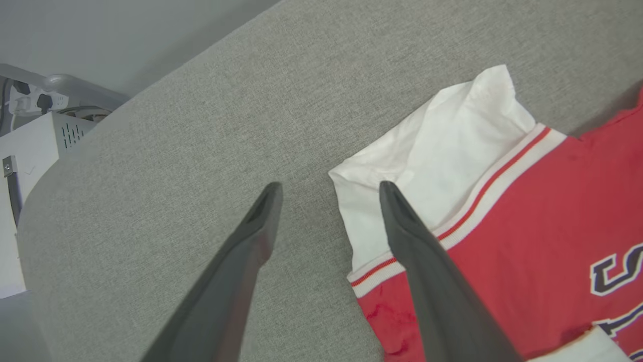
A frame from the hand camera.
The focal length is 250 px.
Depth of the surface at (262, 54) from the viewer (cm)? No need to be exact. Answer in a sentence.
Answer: The surface at (262, 54) sits 20 cm from the camera.
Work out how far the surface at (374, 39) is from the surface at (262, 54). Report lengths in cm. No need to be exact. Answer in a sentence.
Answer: The surface at (262, 54) lies at a distance from the surface at (374, 39) of about 9 cm.
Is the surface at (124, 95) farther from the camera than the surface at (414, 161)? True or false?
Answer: True
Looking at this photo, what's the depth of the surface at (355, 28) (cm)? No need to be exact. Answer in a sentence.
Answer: In this image, the depth of the surface at (355, 28) is roughly 19 cm.
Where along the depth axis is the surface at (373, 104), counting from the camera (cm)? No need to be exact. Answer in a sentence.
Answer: The depth at the surface at (373, 104) is 18 cm.
